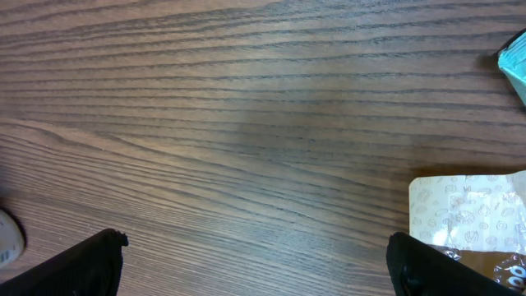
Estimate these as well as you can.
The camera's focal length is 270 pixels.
what is distance of the pale green printed packet to the camera
Answer in m.
0.133

How far sideways must you move the gripper to be aligned with the pale green printed packet? Answer in m. Count right as positive.
0.126

